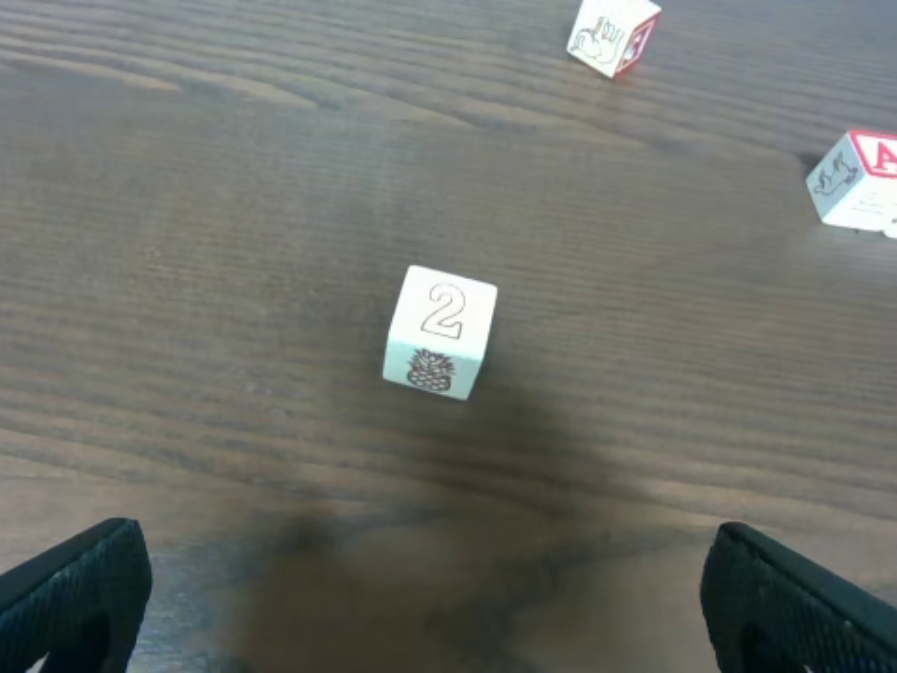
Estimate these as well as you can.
[request] Along the line the hand is pointing, how far ahead of the fingertips does the block at (x=440, y=329) lie in cm? Reply in plain English.
[reply] Along where the gripper points, the separation between its tips and the block at (x=440, y=329) is 9.8 centimetres.
[request] Q: how far are the fingertips from the cube at (x=868, y=180) in cm? Reply in plain English.
[reply] Right now, the cube at (x=868, y=180) is 26.9 centimetres from the gripper tips.
[request] What's the left-right separation from the fingertips to the block at (x=440, y=329) in cm? Reply in plain English.
[reply] Taken left-right from the claw, the block at (x=440, y=329) is located 0.6 centimetres right.
